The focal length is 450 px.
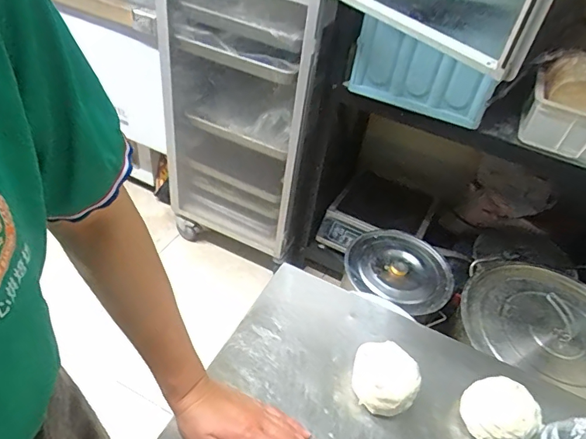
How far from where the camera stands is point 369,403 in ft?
1.651

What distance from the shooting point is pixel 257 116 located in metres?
1.388

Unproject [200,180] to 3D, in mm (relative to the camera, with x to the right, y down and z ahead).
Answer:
(-350, -146, 1678)

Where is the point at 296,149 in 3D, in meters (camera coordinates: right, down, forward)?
(0.011, -0.213, 1.362)

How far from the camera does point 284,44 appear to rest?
1185 mm

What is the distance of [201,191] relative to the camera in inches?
66.83

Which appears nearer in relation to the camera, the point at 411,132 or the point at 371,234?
the point at 371,234

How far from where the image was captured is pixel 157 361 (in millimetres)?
452

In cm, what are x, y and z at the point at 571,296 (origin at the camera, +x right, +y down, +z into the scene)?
(76.0, 21.2, 121.8)

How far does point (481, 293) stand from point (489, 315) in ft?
0.195

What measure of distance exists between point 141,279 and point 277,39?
93.0 cm

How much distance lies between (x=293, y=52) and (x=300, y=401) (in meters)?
0.932

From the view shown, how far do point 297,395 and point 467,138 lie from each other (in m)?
0.898

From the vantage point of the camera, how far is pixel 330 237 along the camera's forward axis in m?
1.652

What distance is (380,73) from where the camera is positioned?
46.04 inches

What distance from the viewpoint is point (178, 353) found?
45.9 cm

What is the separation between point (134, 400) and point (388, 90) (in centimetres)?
115.6

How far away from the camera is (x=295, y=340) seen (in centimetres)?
57.3

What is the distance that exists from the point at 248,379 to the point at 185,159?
1.269m

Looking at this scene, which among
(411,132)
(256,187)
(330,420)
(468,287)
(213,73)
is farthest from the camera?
(411,132)

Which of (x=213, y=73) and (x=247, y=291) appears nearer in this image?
(x=213, y=73)

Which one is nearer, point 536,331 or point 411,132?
point 536,331

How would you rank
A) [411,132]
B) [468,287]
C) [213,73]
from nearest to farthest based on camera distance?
[468,287], [213,73], [411,132]
